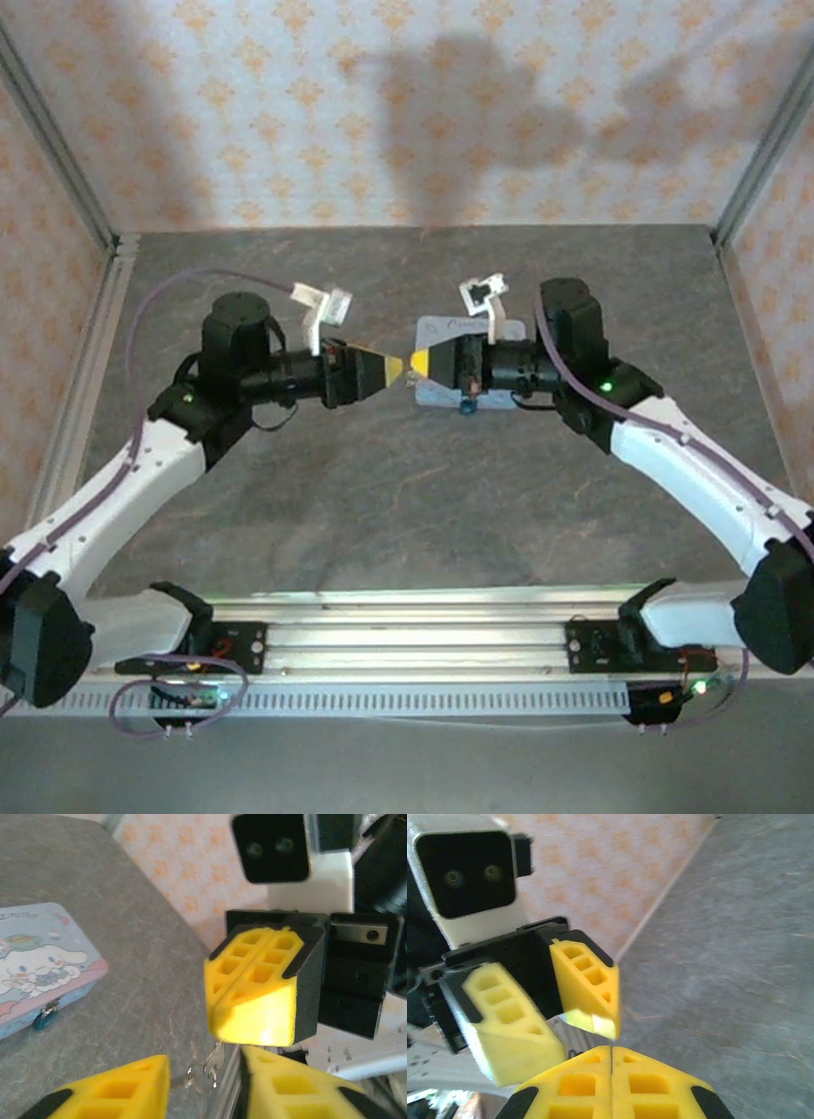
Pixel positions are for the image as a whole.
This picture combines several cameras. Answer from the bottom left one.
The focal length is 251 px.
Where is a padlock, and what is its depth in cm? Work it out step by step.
Position in the image: (44, 1017)
Edges: (33, 1029), (58, 1002)
Size in the image = √((58 - 33)² + (1029 - 1002)²) = 37 px
True size ≈ 4.8 cm
Distance from the camera = focal length × true size / size in the image = 251 × 4.8 / 37 = 32.6 cm
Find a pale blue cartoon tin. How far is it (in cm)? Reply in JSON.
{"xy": [38, 960], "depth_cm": 29.4}
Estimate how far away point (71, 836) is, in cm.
60.0
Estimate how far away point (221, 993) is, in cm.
11.0
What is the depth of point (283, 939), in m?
0.127
